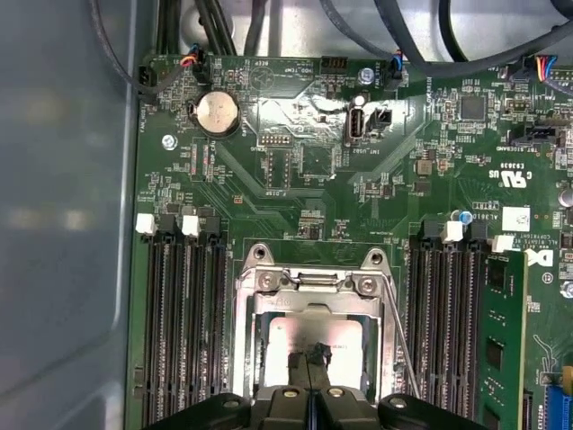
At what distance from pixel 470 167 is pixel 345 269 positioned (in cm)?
7.8

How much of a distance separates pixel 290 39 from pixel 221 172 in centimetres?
8.2

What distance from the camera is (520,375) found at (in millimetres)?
137

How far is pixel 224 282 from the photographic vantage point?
172 mm

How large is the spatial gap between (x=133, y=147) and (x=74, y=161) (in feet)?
0.148

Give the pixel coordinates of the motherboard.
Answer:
[295,166]

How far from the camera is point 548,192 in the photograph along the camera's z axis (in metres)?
0.171

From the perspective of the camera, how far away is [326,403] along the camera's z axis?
10.4cm

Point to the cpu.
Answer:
[344, 349]

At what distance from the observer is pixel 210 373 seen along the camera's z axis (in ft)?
0.559

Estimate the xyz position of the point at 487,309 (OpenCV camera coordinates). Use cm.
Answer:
(9.1, 4.3, 16.0)

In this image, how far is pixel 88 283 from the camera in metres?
0.143

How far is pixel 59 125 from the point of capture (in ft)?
0.405

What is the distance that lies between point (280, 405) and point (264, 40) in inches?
6.86

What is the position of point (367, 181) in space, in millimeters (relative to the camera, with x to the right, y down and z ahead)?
(39, -16, 173)

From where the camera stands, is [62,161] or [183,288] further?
[183,288]

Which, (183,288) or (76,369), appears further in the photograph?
(183,288)

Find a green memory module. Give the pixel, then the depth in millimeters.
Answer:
(498, 345), 150 millimeters

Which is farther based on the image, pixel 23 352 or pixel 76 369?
pixel 76 369

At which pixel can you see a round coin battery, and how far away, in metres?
(217, 113), 0.170 metres

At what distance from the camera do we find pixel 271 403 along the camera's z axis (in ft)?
0.344
